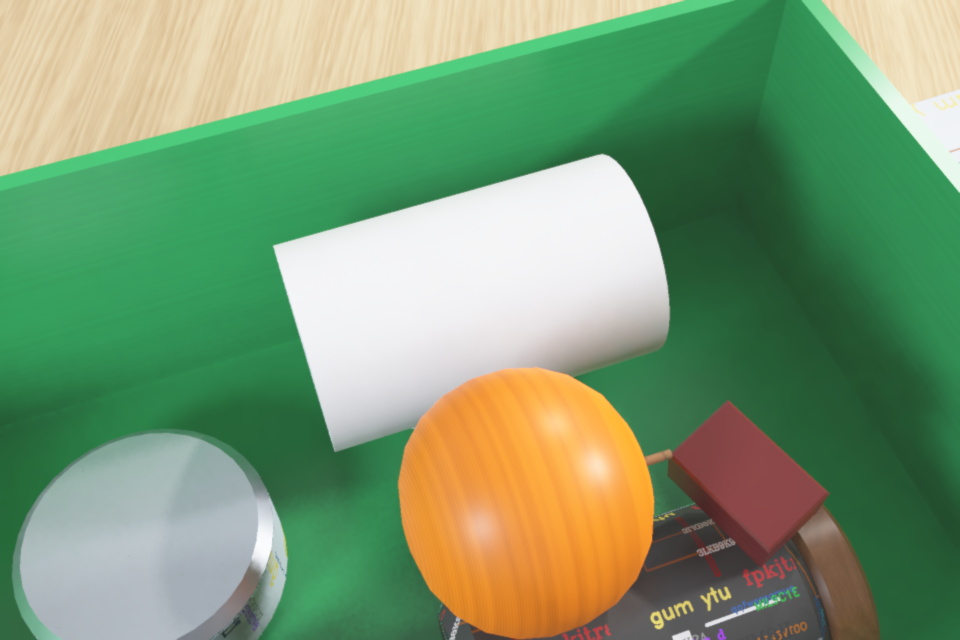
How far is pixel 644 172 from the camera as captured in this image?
0.432 m

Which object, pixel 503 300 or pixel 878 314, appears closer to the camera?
pixel 503 300

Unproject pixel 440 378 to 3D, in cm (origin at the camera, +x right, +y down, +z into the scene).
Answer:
(-1.2, 1.8, 33.0)

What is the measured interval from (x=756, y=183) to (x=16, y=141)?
0.342 m

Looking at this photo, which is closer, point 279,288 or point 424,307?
point 424,307

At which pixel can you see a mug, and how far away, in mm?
(475,293), 326 mm

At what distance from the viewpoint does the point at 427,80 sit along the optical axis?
14.04 inches

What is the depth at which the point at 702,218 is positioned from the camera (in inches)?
18.51

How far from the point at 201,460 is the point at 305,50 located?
25.6cm

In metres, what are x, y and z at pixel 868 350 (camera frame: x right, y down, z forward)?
(0.142, 0.011, 0.399)

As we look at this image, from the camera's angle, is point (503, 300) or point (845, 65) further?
point (845, 65)

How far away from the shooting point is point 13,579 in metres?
0.351

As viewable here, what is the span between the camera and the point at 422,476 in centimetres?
26.8

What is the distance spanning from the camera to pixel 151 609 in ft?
1.114

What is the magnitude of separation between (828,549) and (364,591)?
0.157 meters

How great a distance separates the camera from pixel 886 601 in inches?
14.55

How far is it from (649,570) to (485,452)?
78 mm

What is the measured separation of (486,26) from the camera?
21.81 inches
